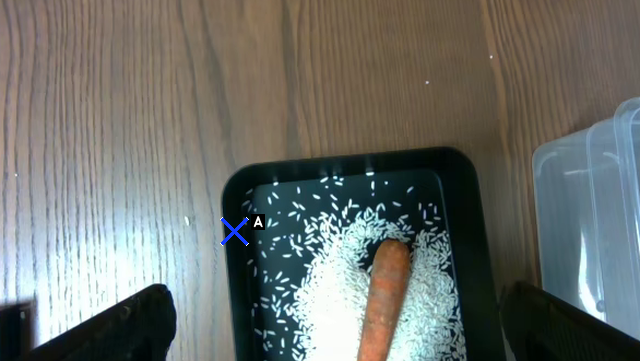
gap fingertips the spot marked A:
7 inches
